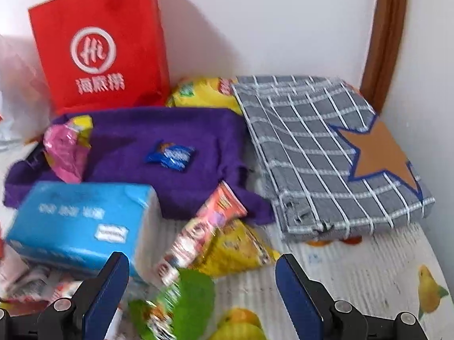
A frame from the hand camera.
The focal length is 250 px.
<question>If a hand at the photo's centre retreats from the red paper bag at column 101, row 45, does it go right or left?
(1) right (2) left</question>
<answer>(1) right</answer>
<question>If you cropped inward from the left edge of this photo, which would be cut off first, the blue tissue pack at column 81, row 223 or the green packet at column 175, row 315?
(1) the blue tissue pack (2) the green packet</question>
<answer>(1) the blue tissue pack</answer>
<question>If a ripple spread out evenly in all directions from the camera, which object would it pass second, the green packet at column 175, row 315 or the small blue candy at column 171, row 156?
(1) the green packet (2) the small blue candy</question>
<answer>(2) the small blue candy</answer>
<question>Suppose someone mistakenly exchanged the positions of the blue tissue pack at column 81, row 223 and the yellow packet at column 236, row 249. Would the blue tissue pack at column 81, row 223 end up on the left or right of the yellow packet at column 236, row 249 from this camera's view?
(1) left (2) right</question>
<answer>(2) right</answer>
